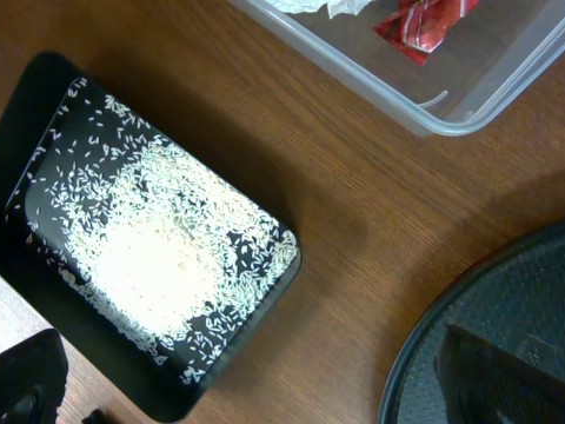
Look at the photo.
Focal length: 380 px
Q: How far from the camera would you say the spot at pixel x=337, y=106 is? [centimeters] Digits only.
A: 29.0
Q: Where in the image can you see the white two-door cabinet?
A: Not in view
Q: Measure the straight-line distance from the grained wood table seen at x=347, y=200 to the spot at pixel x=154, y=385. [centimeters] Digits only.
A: 22.0
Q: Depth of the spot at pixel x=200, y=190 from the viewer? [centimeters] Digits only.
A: 30.9
